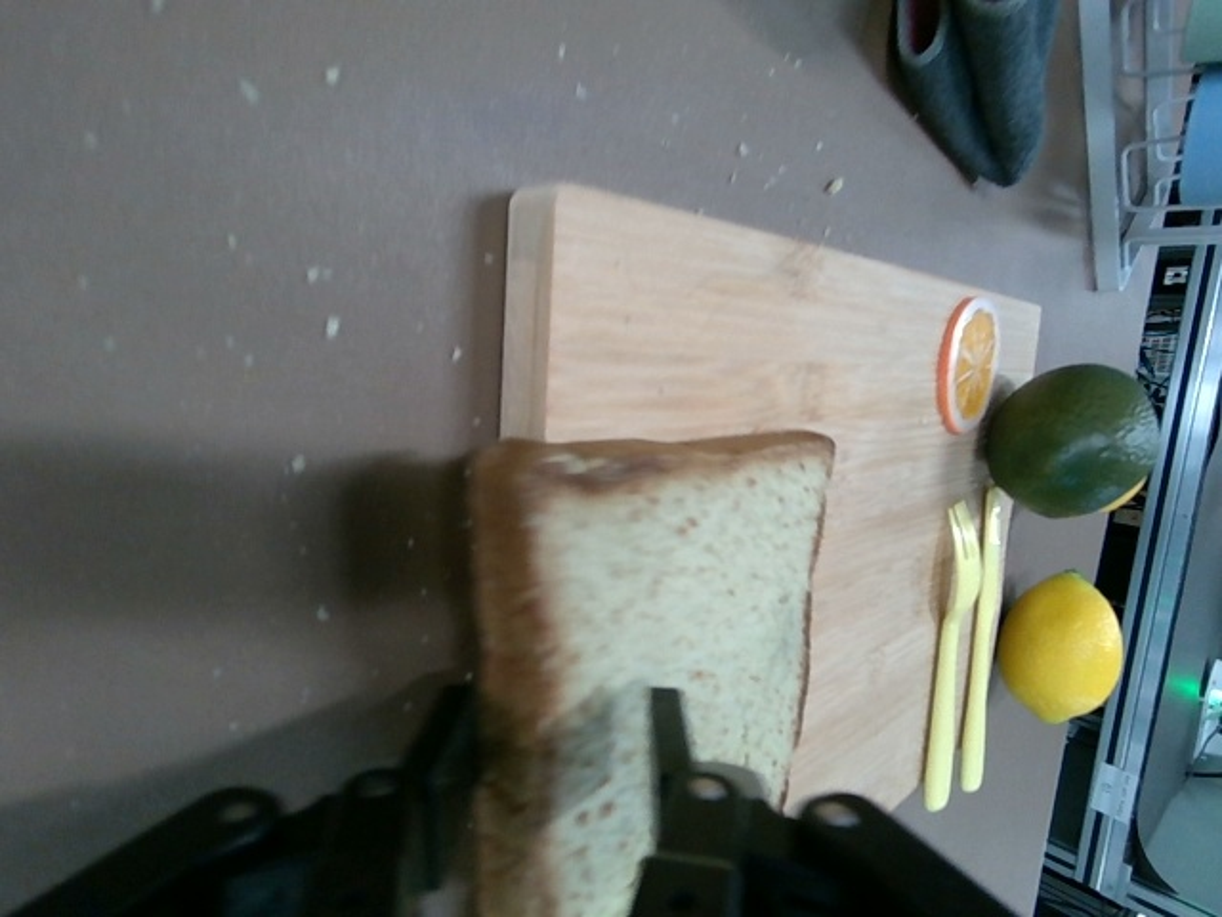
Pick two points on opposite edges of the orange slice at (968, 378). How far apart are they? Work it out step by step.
True size: about 5.6 cm
Edges: (968, 300), (968, 430)
Size in the image = 430 - 300 = 130 px
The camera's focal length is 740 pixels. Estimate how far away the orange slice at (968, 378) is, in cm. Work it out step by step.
Distance = focal length * true size / size in the image = 740 * 5.6 / 130 = 31.9 cm
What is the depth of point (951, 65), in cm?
26.3
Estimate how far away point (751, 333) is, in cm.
20.8
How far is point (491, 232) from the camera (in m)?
0.16
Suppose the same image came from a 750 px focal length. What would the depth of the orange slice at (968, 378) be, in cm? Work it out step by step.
Distance = focal length * true size / size in the image = 750 * 5.6 / 130 = 32.3 cm
